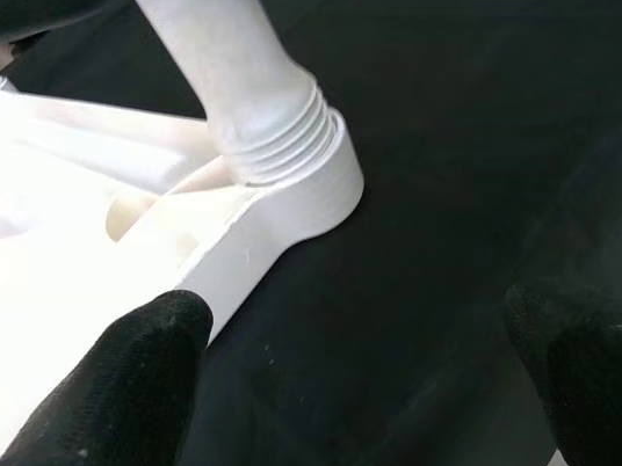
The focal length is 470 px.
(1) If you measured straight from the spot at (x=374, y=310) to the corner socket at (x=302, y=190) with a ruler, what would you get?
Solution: 2.4 in.
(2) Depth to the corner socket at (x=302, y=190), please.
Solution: 8.3 in.
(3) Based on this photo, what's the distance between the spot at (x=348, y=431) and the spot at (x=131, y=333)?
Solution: 4.9 in.
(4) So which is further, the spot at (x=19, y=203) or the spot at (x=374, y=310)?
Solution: The spot at (x=19, y=203).
